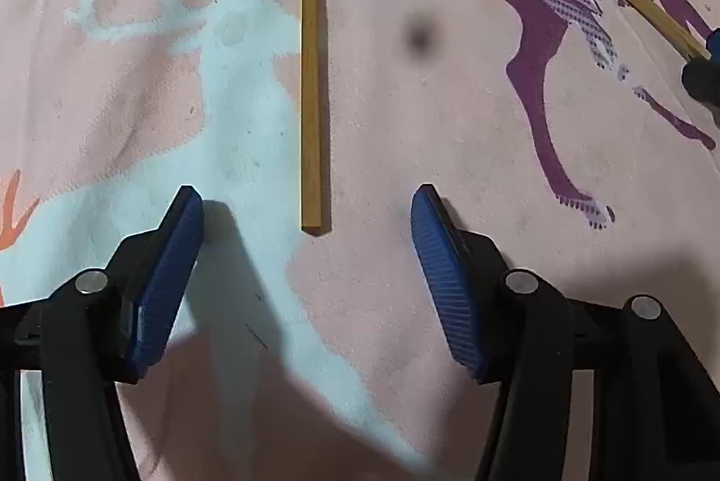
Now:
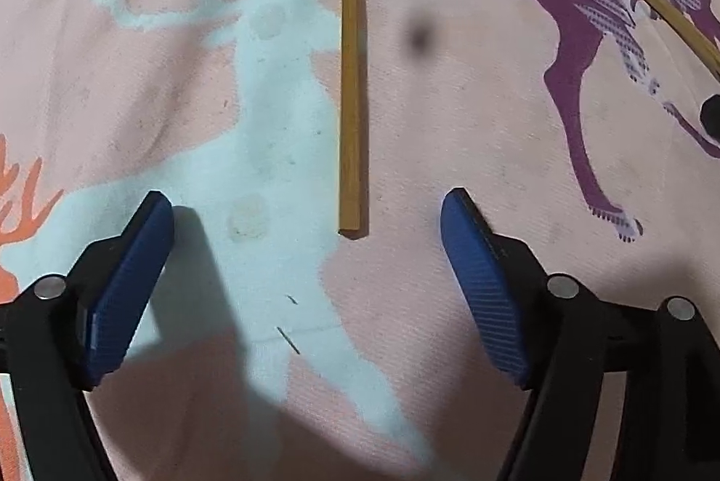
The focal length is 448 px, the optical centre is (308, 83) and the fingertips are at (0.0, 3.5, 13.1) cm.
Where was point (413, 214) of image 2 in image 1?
[377, 209]
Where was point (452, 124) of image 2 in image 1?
[415, 119]
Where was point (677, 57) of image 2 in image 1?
[647, 42]
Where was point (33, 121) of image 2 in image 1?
[11, 134]
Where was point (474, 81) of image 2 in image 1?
[436, 77]
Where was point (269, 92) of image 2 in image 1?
[233, 96]
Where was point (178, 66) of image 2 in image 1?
[145, 74]
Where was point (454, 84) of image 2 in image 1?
[416, 80]
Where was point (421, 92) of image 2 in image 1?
[382, 90]
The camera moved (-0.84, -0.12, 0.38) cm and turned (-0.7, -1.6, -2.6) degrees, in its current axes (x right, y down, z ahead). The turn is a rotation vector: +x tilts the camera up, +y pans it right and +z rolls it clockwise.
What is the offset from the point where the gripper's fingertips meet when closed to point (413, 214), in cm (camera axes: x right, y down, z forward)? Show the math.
Match in image 1: (377, 209)
Lens distortion: too large to triangulate
Depth by eye ~ 12.0 cm
Right of the camera ~ 2.9 cm
Down from the camera ~ 3.7 cm
From the fingertips = (right, down, depth) - fingertips = (2.9, 3.7, 12.0) - (0.0, 3.5, 13.1) = (2.9, 0.2, -1.1) cm
Between the fingers? maybe
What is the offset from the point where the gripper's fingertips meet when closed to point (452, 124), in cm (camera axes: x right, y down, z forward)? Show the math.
Match in image 1: (415, 119)
Lens distortion: too large to triangulate
Depth by eye ~ 13.6 cm
Right of the camera ~ 4.6 cm
Down from the camera ~ 1.3 cm
From the fingertips = (right, down, depth) - fingertips = (4.6, 1.3, 13.6) - (0.0, 3.5, 13.1) = (4.6, -2.2, 0.5) cm
Between the fingers? no
